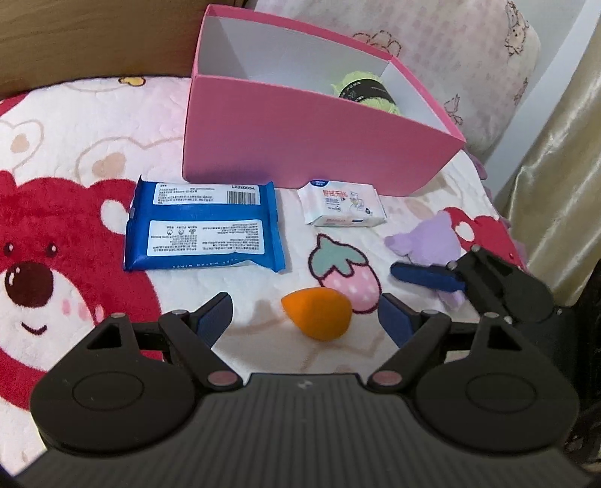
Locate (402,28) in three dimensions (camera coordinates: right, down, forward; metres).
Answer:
(0.155, -0.320, 0.334)

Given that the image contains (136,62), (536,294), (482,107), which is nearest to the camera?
(536,294)

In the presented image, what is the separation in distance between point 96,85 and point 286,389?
0.399 m

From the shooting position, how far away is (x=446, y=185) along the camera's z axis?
1.301ft

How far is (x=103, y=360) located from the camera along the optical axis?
0.177ft

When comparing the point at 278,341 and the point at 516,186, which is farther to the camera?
the point at 516,186

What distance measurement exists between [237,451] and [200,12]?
1.267 ft

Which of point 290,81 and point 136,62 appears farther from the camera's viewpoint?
point 290,81

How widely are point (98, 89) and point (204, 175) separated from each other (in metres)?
0.216

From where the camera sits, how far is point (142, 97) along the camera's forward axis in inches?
10.60

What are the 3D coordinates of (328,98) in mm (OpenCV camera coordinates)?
(18, -97, 188)

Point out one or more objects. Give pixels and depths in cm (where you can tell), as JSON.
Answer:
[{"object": "small white tissue pack", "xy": [342, 205], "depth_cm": 27.0}, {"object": "blue wipes pack", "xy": [205, 225], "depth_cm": 20.8}, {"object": "purple plush", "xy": [432, 244], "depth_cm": 27.0}, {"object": "orange egg-shaped sponge", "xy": [317, 317], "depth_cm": 19.5}, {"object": "gold curtain", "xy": [556, 169]}, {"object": "pink box", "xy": [311, 143], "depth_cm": 22.7}]

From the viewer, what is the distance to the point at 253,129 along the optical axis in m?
0.200

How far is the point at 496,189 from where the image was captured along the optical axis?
80.9 centimetres

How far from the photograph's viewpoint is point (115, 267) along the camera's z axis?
0.176 meters

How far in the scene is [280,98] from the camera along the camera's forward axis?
0.589 feet

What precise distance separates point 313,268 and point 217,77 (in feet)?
0.558

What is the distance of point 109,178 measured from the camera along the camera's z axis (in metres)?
0.209
